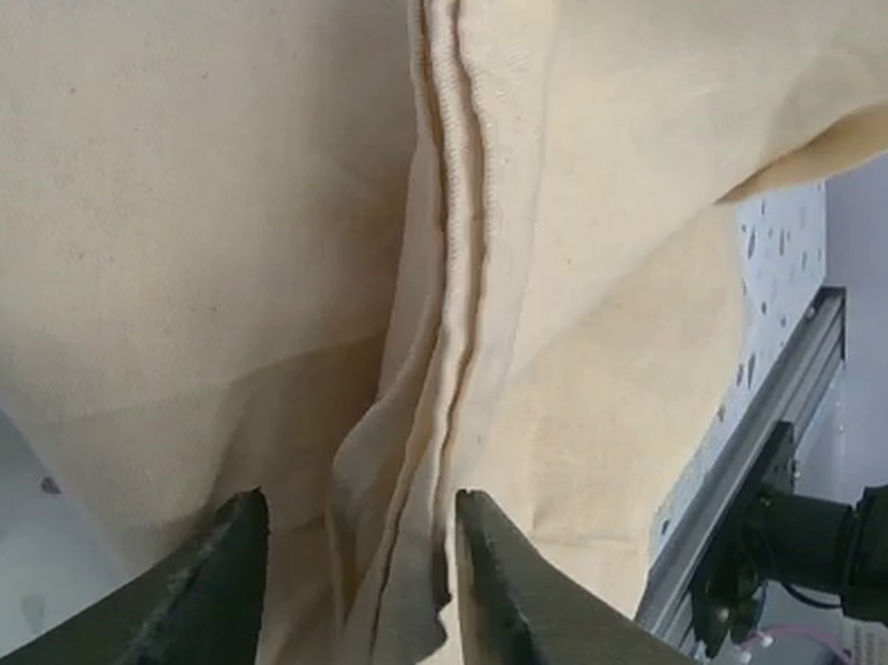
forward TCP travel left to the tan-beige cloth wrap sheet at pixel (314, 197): 0.040 meters
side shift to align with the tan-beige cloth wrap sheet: 0.008 meters to the left
